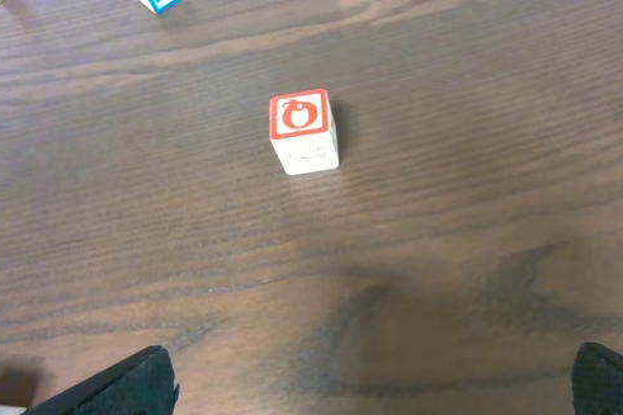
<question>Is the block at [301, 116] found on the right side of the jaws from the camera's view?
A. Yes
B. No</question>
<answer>B</answer>
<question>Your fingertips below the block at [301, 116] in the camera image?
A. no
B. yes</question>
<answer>B</answer>
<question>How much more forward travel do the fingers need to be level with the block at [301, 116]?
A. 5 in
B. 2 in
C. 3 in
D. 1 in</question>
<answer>A</answer>
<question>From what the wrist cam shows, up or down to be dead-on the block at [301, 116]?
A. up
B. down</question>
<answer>A</answer>
